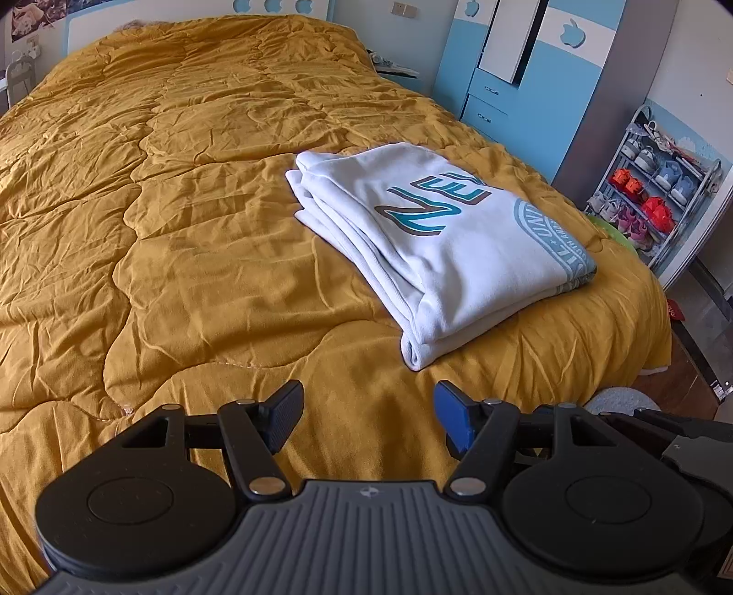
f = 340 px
camera depth of the mustard quilt seen at (183, 238) (inches) ... 11.3
the mustard quilt seen at (183, 238) / the spot at pixel (486, 41) distance (inches) ... 78.7
camera-nearest of the shoe rack seen at (651, 192) and the spot at pixel (413, 471) ... spot at pixel (413, 471)
